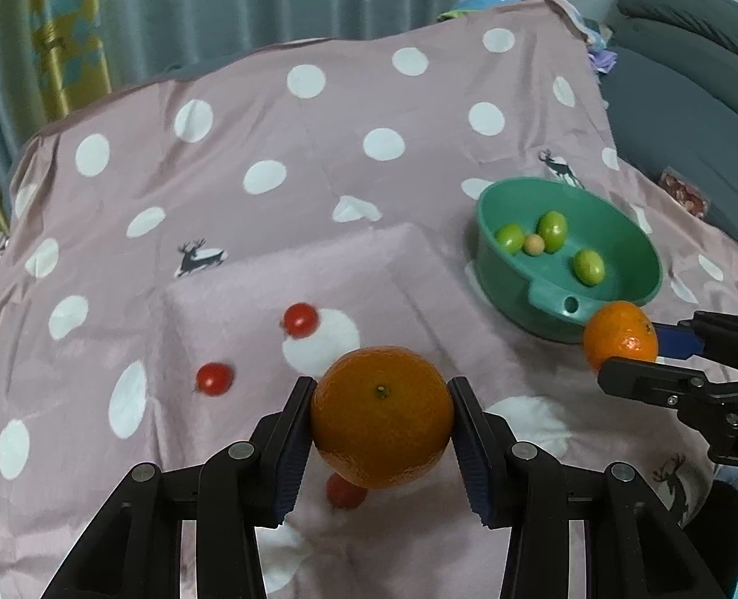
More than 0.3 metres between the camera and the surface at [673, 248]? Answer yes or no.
Yes.
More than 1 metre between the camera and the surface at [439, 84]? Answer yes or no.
No.
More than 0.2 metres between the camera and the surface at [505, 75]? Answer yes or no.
Yes.
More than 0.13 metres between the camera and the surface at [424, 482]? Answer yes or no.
Yes.
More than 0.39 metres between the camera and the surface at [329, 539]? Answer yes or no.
No.
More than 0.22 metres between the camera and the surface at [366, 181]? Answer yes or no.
Yes.
